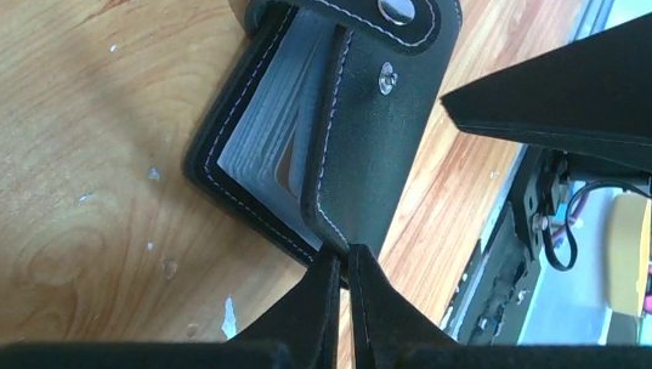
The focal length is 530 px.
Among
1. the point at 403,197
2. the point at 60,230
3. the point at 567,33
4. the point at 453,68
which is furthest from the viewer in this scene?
the point at 567,33

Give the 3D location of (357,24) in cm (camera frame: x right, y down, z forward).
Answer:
(0.7, -3.7, 12.0)

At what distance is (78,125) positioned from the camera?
104 mm

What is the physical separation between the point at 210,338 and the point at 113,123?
0.06 meters

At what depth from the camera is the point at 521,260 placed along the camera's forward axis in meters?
0.35

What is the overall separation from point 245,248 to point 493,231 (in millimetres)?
207

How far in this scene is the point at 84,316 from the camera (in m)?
0.11

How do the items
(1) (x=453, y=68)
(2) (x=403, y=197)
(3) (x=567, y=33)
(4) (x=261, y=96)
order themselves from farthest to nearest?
1. (3) (x=567, y=33)
2. (1) (x=453, y=68)
3. (2) (x=403, y=197)
4. (4) (x=261, y=96)

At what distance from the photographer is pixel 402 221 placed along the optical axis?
0.707 ft

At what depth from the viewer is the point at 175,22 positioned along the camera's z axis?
0.12 metres

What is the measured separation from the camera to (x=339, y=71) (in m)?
0.13

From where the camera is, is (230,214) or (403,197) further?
(403,197)

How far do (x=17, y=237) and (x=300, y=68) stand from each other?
7.5cm

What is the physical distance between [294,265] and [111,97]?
0.08 meters

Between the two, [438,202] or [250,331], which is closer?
[250,331]

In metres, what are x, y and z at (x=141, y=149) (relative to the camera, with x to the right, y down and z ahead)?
(-0.040, -0.008, 0.116)

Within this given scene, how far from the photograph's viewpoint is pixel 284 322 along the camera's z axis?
8.8 cm

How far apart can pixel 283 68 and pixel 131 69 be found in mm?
38

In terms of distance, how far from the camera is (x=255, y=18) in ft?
0.43

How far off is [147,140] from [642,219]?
0.69 m

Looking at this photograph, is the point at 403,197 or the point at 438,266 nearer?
the point at 403,197

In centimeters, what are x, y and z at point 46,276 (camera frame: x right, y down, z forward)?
(-5.3, 1.8, 10.2)

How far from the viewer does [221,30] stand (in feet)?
0.43
